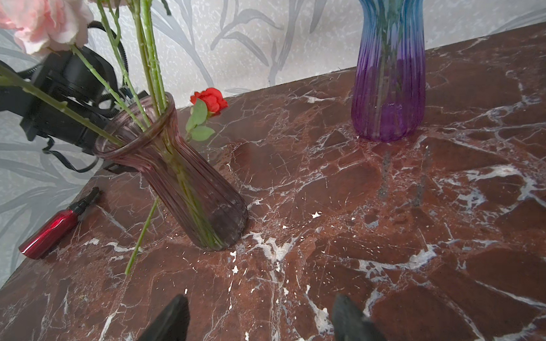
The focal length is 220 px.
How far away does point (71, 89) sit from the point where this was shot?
Around 294 mm
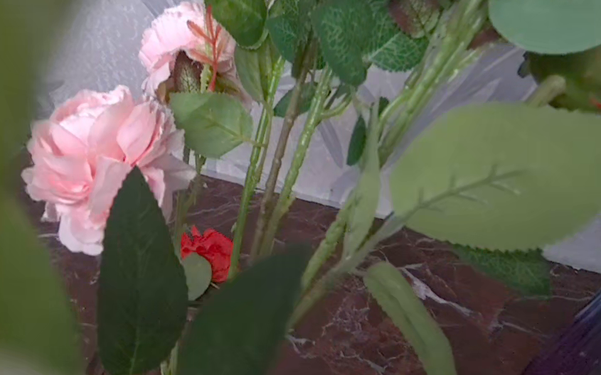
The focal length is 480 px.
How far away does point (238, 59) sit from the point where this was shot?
Around 251 mm
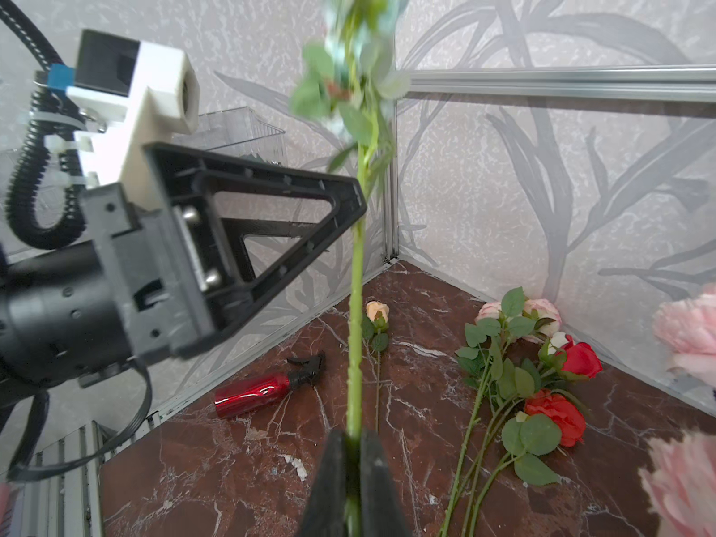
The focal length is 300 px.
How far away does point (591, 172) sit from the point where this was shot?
Around 462 mm
